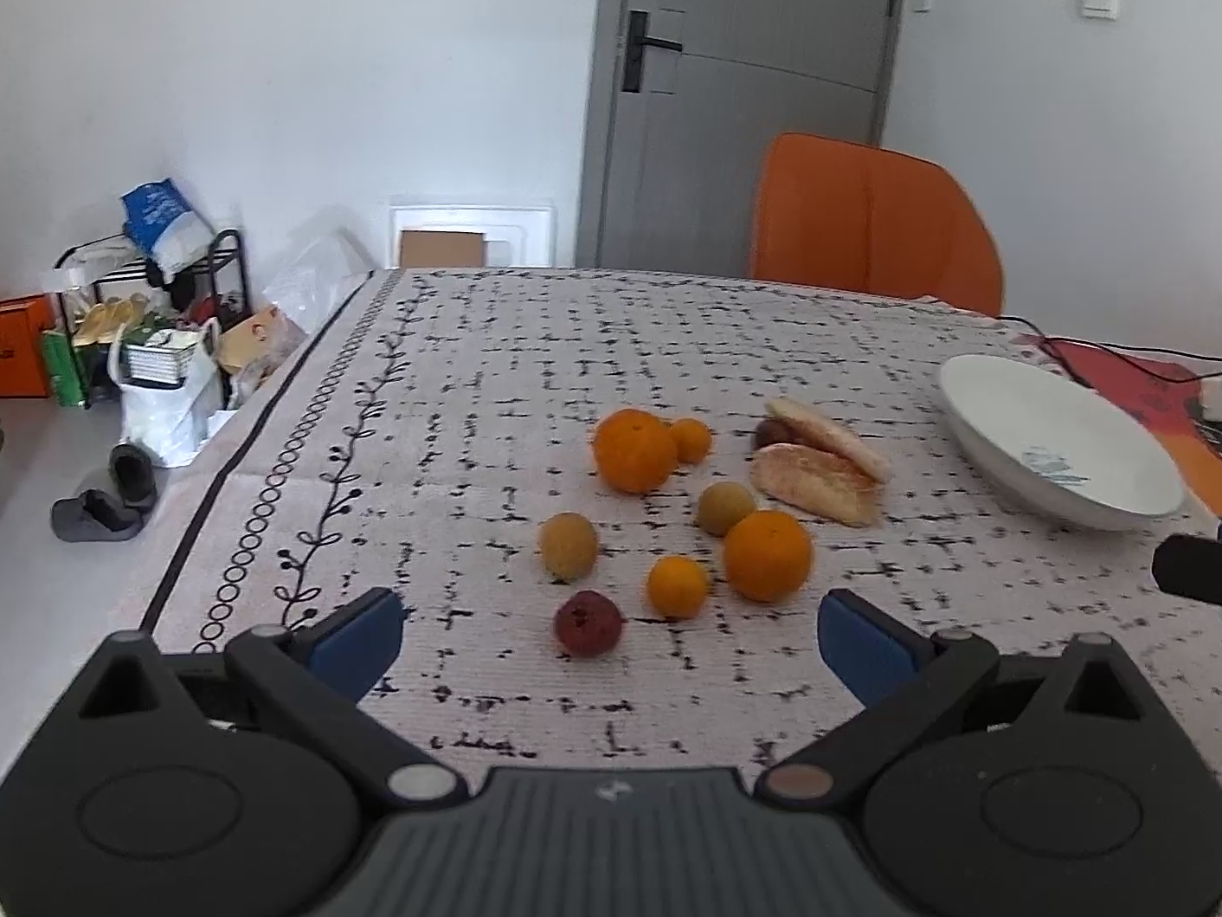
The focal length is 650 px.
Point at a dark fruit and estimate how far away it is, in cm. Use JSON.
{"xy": [587, 623], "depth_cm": 22.6}
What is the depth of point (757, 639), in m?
0.247
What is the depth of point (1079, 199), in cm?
97.8
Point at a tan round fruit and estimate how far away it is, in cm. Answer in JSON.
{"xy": [568, 541], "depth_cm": 26.3}
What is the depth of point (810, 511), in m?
0.323
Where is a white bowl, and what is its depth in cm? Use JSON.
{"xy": [1049, 439], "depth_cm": 41.0}
